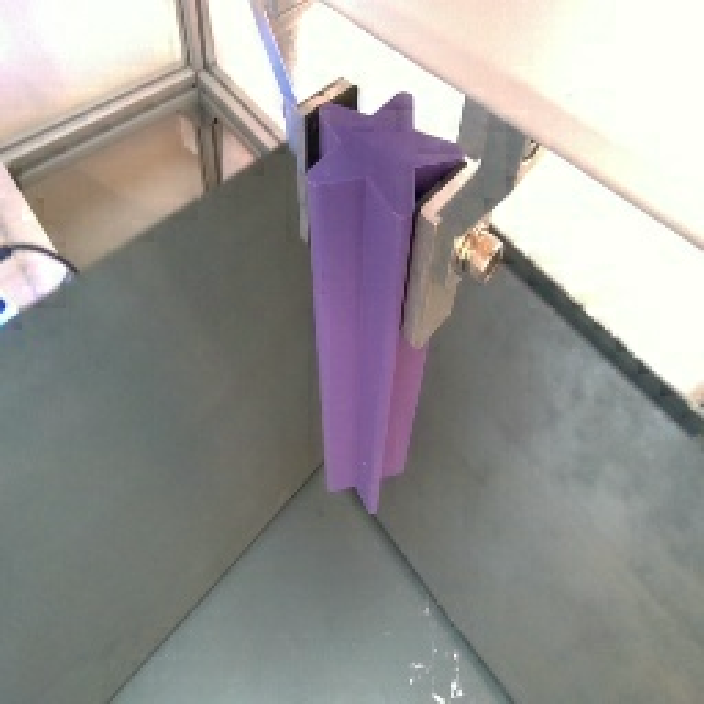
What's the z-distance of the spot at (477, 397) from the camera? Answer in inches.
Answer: 13.8 inches
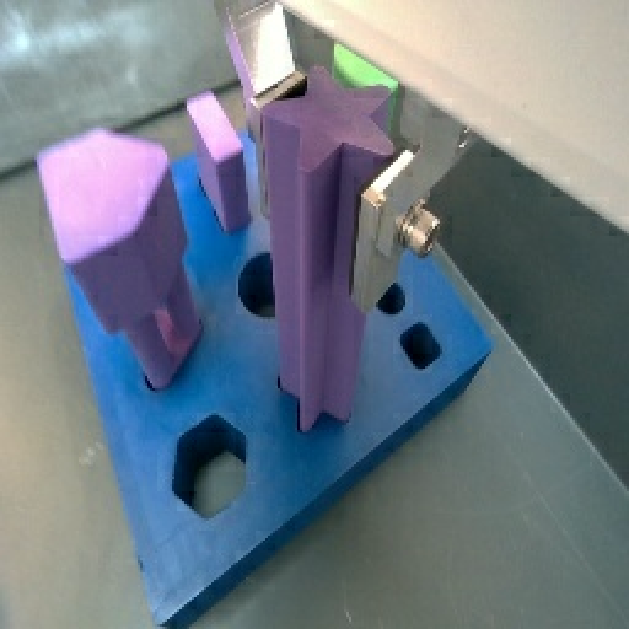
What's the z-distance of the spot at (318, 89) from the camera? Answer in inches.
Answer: 5.2 inches
